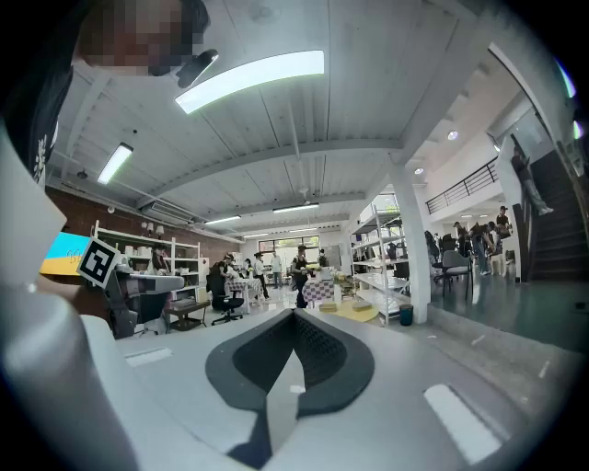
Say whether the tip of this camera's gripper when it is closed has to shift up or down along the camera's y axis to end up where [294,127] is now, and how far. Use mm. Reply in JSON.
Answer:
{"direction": "up", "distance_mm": 1327}

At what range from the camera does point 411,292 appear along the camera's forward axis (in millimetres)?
1767

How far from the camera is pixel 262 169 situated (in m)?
2.387

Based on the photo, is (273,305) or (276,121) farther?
(273,305)

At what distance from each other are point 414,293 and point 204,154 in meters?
3.935

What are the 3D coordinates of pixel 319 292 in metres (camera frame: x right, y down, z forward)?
(0.491, 0.997, 2.549)

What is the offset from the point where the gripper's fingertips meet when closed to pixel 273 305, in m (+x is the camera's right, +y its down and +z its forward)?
(-0.567, 1.803, 3.581)

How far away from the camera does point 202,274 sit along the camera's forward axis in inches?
162.78

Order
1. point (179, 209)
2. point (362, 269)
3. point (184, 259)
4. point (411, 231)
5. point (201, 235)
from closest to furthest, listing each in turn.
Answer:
1. point (411, 231)
2. point (179, 209)
3. point (184, 259)
4. point (201, 235)
5. point (362, 269)

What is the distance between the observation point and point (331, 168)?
2513mm

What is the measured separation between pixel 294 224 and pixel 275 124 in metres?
3.566

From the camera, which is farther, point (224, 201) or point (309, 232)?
point (309, 232)

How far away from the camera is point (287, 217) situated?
4.810 meters

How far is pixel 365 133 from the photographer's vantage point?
63.89 inches

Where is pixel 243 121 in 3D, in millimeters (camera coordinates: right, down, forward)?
(-632, -1477, 1367)

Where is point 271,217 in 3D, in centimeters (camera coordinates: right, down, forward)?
(-79.8, -77.8, 471.0)

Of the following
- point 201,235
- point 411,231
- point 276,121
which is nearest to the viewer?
point 276,121

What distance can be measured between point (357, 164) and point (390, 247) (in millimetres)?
1978

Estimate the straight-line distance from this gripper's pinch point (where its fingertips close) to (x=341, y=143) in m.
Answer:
2.326

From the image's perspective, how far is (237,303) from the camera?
252.8 centimetres

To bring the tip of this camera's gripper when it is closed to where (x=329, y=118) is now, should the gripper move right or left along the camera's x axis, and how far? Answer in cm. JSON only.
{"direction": "right", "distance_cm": 46.3}

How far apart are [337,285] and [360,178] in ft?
8.768

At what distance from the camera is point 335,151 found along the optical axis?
1.776m

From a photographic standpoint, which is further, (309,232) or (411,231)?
(309,232)

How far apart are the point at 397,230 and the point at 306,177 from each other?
7.039 meters

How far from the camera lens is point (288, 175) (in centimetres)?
263.6

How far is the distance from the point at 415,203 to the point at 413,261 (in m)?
0.936
